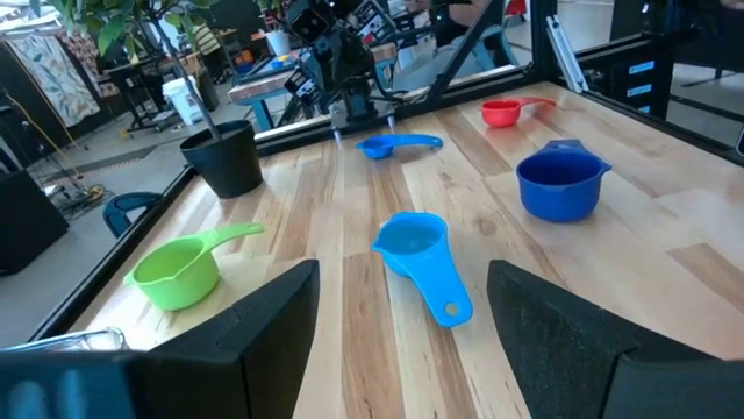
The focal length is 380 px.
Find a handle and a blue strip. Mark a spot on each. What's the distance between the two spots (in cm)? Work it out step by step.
Handle: at (215, 236), depth ~ 41.1 cm
Blue strip: at (642, 68), depth ~ 70.4 cm
Gap in the image plane ~ 74.3 cm
Depth gap = 70.4 - 41.1 = 29.3 cm
Distance = sqrt(gap in the image plane**2 + depth gap**2) = sqrt(74.3**2 + 29.3**2) = 79.9 cm
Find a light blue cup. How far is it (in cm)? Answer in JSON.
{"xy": [422, 265], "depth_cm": 31.1}
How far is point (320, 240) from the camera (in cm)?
44.3
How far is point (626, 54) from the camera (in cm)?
69.3
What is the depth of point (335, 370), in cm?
28.3
